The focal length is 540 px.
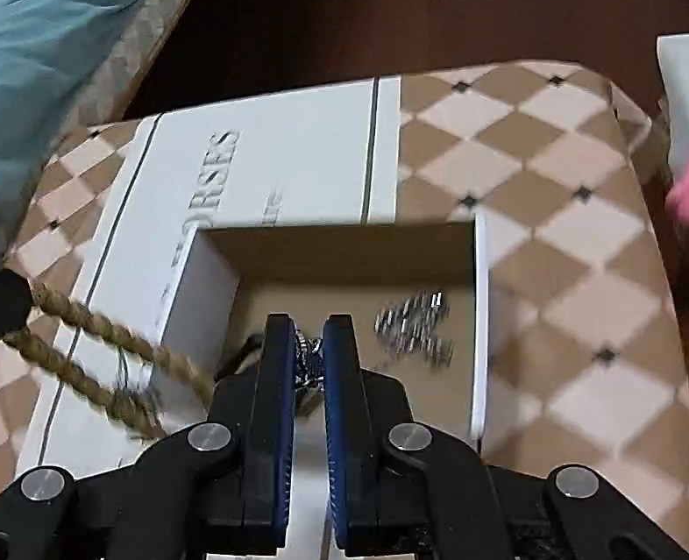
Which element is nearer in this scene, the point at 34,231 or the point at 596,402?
the point at 596,402

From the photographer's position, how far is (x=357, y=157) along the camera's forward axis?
16.40 inches

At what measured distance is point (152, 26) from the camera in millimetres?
681

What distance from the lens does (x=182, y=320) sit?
31.1 cm

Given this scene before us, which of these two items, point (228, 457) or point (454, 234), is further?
point (454, 234)

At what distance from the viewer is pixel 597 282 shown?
0.317m

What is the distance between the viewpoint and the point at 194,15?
1.429 m

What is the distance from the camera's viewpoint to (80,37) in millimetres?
541

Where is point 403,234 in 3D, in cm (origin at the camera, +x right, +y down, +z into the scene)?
(3.3, -2.5, 30.4)

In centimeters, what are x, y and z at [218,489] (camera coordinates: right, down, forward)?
(-1.8, 3.1, 7.3)

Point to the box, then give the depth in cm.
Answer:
(480, 298), 25.9 cm

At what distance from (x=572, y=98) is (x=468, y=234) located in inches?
7.47

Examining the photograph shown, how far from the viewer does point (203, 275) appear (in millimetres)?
335

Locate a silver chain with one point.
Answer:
(308,359)

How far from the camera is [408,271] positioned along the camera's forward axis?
33.5 centimetres

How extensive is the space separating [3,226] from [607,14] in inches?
49.47

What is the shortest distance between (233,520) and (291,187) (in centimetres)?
36.4

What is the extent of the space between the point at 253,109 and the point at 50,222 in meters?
0.229

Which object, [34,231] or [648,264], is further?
[34,231]
